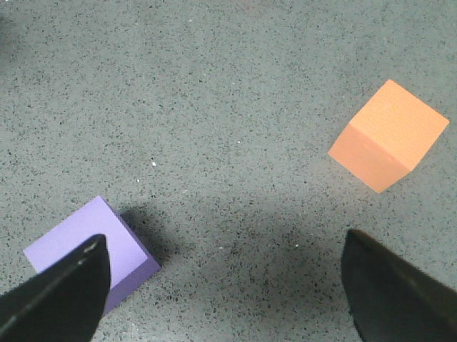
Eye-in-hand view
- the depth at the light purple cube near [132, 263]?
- approx. 239mm
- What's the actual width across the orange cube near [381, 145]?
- approx. 59mm
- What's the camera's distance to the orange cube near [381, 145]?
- approx. 278mm
